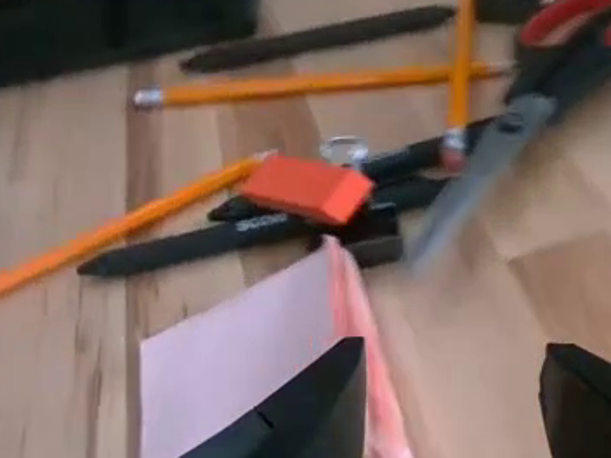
**Question:** So how far away from us is the point at (151, 78) in this picture? A rough figure will do.
**Answer:** 320 millimetres.

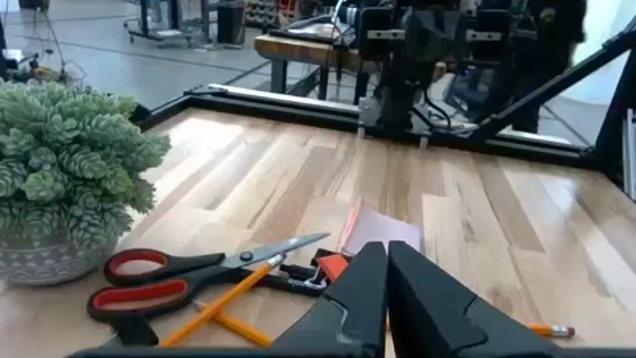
**Question:** So how far away from us is the point at (36, 4) in this picture? A rough figure will do.
**Answer:** 4757 millimetres.

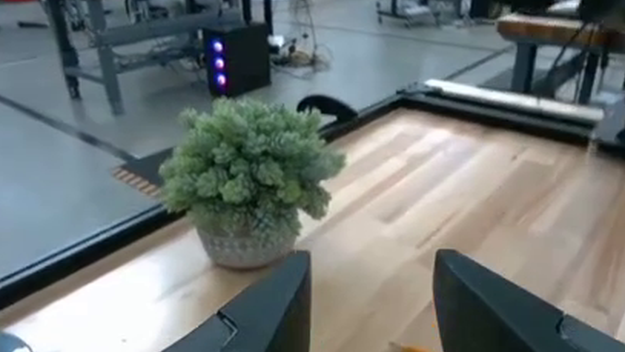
**Question:** So how far away from us is the point at (496, 217) in this picture? A rough figure will do.
**Answer:** 519 millimetres.

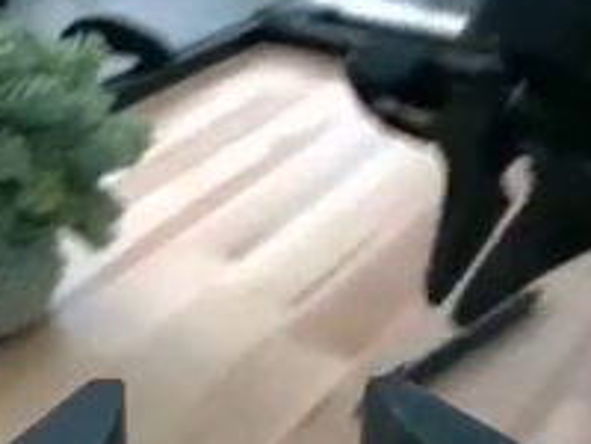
**Question:** So how far away from us is the point at (4, 303) in this picture? A rough figure will do.
**Answer:** 400 millimetres.

